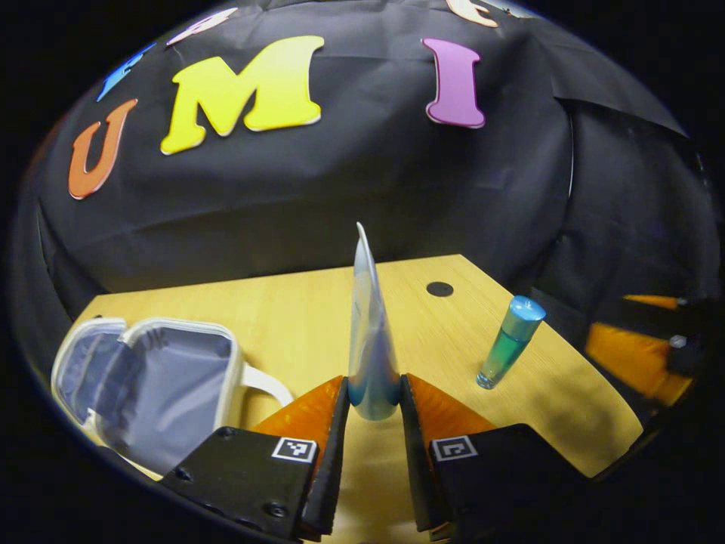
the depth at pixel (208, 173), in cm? 35.8 centimetres
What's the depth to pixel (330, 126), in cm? 37.2 centimetres
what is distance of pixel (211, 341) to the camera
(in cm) 26.7 centimetres
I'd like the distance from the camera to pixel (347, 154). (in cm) 40.8 centimetres
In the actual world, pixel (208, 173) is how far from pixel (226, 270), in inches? 9.4 inches
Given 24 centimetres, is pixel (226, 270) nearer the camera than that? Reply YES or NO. NO
